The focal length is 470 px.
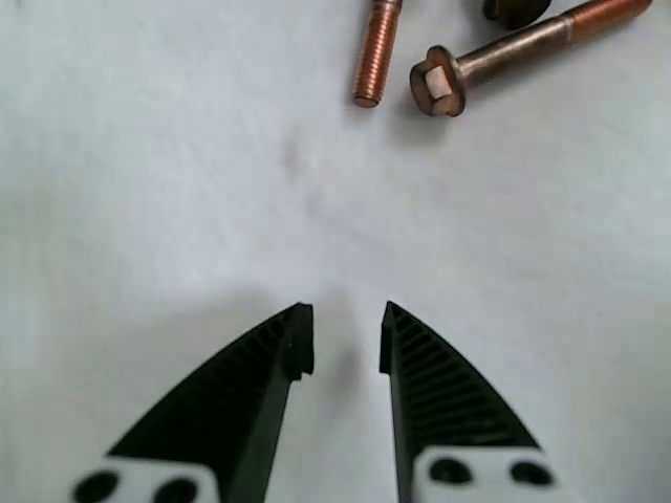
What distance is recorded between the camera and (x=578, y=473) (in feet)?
0.42

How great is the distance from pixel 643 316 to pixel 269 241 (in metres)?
0.11

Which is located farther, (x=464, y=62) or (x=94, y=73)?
(x=94, y=73)

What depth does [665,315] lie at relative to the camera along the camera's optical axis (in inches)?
5.13

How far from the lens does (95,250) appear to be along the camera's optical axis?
148mm

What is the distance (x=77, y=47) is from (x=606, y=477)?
20.6 centimetres

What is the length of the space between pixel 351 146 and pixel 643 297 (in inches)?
3.65

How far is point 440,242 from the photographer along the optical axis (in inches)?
5.46

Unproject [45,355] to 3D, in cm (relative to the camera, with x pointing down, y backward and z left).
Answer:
(3.2, -14.6, 8.9)

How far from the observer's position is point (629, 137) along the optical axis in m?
0.14

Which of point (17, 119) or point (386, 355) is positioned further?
point (17, 119)

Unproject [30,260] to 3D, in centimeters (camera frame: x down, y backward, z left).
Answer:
(0.3, -15.0, 9.6)

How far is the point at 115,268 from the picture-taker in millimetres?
147

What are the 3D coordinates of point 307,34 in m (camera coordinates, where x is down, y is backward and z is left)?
(-0.069, -0.151, 0.009)

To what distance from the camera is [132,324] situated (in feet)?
0.47

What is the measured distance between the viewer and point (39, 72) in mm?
158

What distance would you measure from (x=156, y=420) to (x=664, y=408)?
128 mm

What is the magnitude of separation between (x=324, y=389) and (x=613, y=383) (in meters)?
0.08

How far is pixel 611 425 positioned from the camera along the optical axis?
0.420 ft

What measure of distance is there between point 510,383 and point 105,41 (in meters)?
0.17
